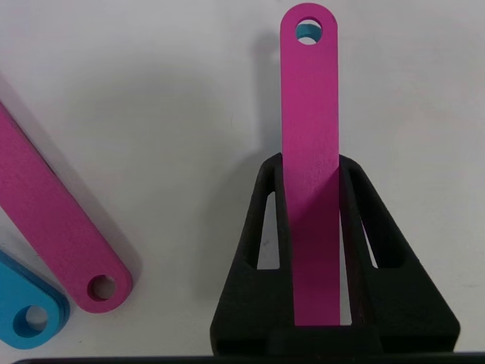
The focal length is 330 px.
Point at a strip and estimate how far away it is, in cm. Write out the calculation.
Pixel: (310, 101)
Edge pixels: (282, 164), (338, 164)
Apparent span = 338 - 282 = 56 px
True span ≈ 1.9 cm
Distance = focal length · true span / apparent span = 330 · 1.9 / 56 = 11.2 cm
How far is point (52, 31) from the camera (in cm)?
13.1
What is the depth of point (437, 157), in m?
0.15
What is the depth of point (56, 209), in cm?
11.2
